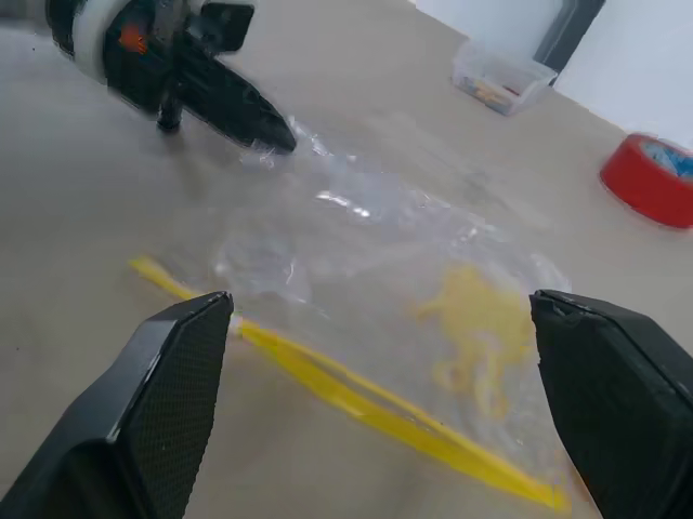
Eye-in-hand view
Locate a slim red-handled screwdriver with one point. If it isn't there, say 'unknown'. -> unknown
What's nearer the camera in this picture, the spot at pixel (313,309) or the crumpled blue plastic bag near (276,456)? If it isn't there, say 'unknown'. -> unknown
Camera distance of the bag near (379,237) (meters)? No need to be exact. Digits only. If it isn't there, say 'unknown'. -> 0.27
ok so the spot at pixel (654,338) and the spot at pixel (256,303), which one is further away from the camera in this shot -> spot at pixel (256,303)
